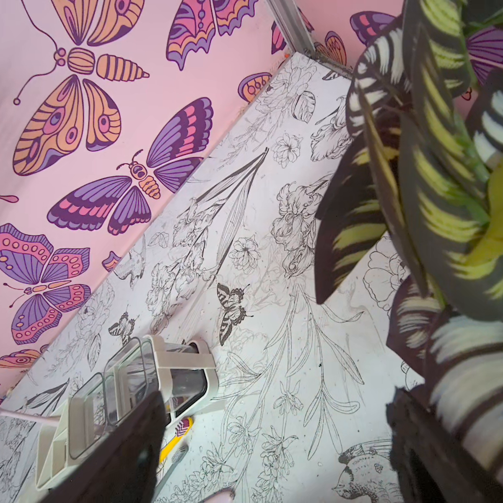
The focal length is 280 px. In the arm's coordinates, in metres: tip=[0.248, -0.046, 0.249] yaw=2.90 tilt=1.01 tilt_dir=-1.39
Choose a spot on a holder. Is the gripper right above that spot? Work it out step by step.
Holder: pixel (186, 361)
Going straight down, the gripper lands at: (410, 391)
Gap right in the image ~ -0.260 m
Gap up in the image ~ 0.029 m
Image right, in the arm's axes = (cos(yaw), sin(yaw)) = (cos(2.90), sin(2.90)) = (-0.971, 0.239)
Image up, in the arm's axes = (-sin(yaw), cos(yaw)) = (-0.239, -0.971)
Move = gap right * image right + gap up * image up = -0.260 * (-0.971, 0.239) + 0.029 * (-0.239, -0.971) = (0.246, -0.090) m
New position = tip + move = (0.248, -0.046) + (0.246, -0.090) = (0.494, -0.136) m
Distance to move = sqrt(0.246**2 + (-0.090)**2) = 0.262 m
Lined up (within 0.02 m)? 0.262 >= 0.02, so no
